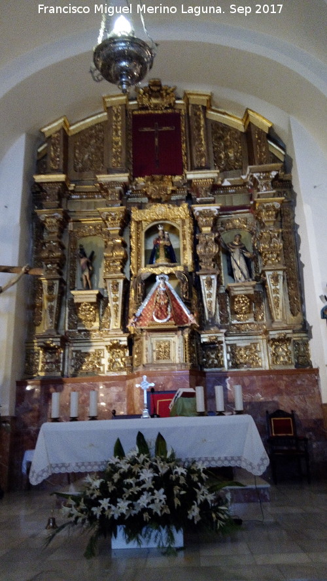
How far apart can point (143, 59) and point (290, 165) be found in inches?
217

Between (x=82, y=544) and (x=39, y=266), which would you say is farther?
(x=39, y=266)

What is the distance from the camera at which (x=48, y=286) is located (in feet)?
29.2

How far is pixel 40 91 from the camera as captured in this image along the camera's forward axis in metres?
9.14

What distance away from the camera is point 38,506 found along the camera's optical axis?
5895 mm

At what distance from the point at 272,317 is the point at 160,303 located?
6.79 feet

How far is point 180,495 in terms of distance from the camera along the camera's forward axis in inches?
133

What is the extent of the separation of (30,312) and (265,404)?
467 cm

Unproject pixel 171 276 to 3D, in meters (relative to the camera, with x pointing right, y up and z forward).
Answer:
(0.14, 0.28, 9.09)

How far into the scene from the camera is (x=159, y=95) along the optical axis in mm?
10055

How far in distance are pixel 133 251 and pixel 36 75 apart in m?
3.71

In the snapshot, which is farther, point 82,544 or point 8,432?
point 8,432

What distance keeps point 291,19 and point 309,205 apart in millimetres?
3127

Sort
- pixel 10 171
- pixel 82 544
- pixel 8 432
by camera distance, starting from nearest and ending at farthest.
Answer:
pixel 82 544, pixel 8 432, pixel 10 171

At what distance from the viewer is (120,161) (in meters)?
9.66

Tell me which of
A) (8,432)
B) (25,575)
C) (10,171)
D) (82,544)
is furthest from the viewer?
(10,171)

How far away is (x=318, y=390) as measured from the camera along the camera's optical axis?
8078 mm

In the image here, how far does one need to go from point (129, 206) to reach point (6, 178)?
2.47 metres

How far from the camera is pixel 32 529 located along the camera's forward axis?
430 centimetres

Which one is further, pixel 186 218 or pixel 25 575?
pixel 186 218

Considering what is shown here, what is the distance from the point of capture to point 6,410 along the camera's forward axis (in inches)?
312

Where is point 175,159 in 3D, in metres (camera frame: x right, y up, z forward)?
(0.25, 2.72, 9.85)

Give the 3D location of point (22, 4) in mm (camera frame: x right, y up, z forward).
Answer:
(-2314, 4692, 7773)
